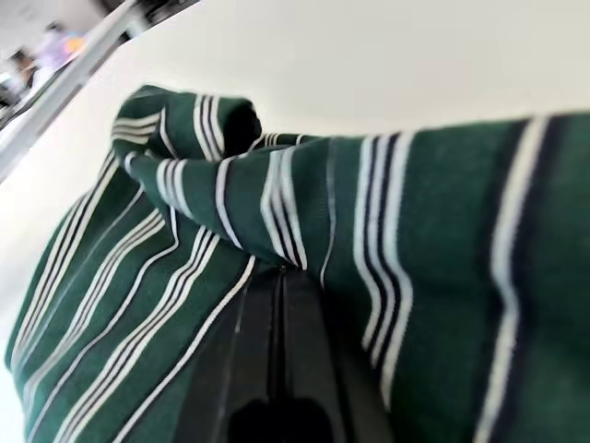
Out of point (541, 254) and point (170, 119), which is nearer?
point (541, 254)

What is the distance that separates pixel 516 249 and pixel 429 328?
28 mm

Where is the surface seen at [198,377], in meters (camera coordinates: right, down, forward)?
(-0.020, 0.029, 0.059)

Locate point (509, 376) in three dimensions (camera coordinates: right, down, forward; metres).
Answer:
(0.049, 0.031, 0.064)

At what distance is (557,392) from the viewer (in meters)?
0.059

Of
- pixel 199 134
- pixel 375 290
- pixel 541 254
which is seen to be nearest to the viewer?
pixel 541 254

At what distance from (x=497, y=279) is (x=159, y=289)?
11.5cm

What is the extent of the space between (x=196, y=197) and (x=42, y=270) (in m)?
0.124

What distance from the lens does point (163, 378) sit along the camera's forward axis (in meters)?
0.095

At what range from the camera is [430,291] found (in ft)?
0.244

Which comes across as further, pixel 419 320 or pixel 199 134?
pixel 199 134

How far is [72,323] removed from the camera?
0.435 feet

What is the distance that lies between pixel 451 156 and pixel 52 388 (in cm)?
16.5

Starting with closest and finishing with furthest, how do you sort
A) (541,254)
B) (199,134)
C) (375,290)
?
(541,254) < (375,290) < (199,134)

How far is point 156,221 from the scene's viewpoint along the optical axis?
5.29 inches

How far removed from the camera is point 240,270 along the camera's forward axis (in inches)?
4.01

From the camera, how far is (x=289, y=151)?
8.4 cm

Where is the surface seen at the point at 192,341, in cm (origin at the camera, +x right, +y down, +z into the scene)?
(-3.5, 3.5, 9.8)

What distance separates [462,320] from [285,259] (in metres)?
0.051

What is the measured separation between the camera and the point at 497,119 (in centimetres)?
11.5

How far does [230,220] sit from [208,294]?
0.098ft

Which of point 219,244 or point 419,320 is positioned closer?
point 419,320

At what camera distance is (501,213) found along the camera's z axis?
0.061 meters
